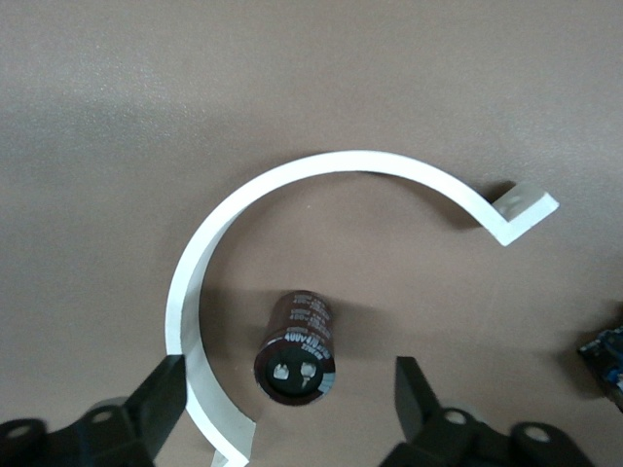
[request] Give the distance from the end effector fingertips to the capacitor at pixel [294, 348]. [cm]
[reply] 3.6 cm.
[request] What lateral offset do the fingertips have to make up to be aligned with the white C-shaped clip at pixel [321, 168]? [cm]
[reply] Right 1.3 cm.
[request] For the tool to point directly at the white C-shaped clip at pixel [321, 168], does it move up or down in the camera picture?
[reply] Up.
